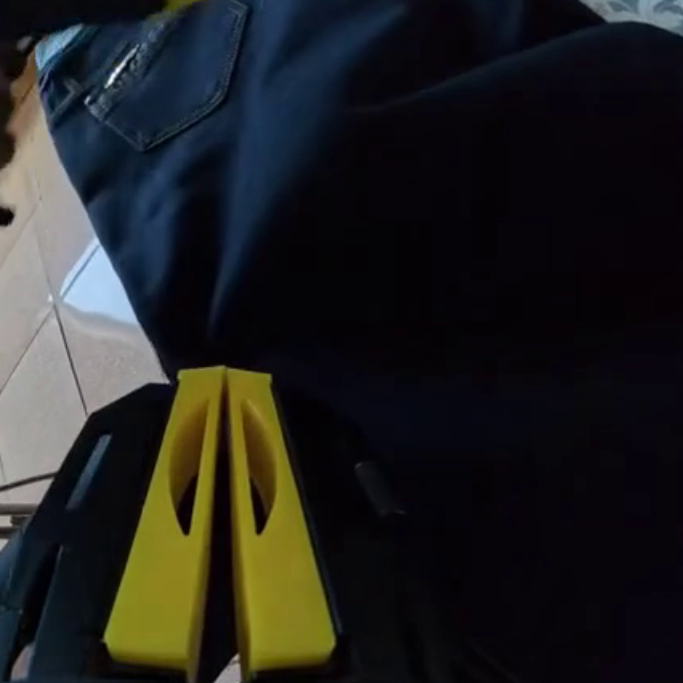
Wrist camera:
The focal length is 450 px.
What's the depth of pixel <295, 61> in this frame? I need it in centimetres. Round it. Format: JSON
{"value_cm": 36}
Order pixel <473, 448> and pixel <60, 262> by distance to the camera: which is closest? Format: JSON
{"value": "pixel <473, 448>"}
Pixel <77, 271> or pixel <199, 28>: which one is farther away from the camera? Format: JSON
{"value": "pixel <77, 271>"}
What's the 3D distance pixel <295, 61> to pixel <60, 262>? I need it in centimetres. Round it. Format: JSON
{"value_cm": 209}
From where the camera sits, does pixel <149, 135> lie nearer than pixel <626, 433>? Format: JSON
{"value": false}
